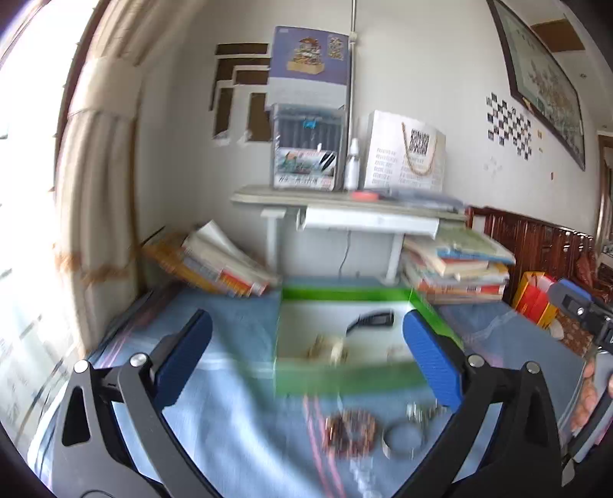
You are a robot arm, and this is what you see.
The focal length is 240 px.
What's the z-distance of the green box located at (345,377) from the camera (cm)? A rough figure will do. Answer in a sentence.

The camera is 26 centimeters from the green box located at (345,377).

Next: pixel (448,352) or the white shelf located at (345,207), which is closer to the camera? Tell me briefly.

Closer: pixel (448,352)

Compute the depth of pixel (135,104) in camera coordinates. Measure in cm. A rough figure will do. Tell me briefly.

Looks like 27 centimeters.

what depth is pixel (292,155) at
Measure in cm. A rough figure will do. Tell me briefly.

Maybe 45 centimeters.

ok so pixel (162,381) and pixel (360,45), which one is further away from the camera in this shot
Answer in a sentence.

That's pixel (360,45).

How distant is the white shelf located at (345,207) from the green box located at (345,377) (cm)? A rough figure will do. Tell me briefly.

Just about 24 centimeters.

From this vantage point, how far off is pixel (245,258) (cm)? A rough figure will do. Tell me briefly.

Looks like 51 centimeters.

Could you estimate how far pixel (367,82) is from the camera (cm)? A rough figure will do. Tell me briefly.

Somewhere near 55 centimeters.

